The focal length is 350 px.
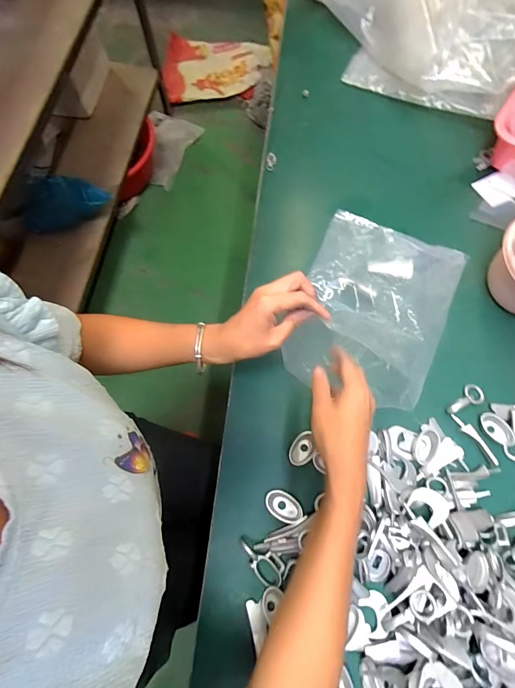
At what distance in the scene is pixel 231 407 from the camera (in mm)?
476

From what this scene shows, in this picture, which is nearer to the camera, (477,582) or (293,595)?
(293,595)

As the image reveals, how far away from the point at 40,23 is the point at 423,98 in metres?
1.083

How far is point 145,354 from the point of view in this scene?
0.420 metres

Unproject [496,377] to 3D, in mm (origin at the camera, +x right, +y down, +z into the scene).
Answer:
(333, 46, 485)

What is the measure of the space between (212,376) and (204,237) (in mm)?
552

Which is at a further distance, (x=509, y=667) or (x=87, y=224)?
(x=87, y=224)

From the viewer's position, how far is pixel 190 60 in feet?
5.476

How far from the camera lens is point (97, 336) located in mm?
415

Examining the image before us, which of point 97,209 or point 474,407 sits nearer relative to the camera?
point 474,407

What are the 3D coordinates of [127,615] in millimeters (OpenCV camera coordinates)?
(-89, 186, 239)

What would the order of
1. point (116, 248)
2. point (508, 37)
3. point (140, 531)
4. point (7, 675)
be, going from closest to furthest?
point (7, 675) < point (140, 531) < point (508, 37) < point (116, 248)

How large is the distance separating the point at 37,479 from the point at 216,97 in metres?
1.837

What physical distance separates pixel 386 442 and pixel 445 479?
0.267ft

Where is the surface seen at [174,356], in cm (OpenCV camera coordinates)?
(-9.9, 1.5, 41.7)

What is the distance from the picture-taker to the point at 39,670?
0.606 ft

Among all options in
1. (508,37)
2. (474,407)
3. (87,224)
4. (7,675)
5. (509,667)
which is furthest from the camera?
(87,224)

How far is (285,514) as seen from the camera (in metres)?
0.418

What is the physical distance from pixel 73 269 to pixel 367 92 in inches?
38.97

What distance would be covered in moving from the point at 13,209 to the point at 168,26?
164.6 cm

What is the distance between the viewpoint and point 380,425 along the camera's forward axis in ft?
1.478

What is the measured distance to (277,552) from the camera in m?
0.400

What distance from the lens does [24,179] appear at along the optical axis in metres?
1.102
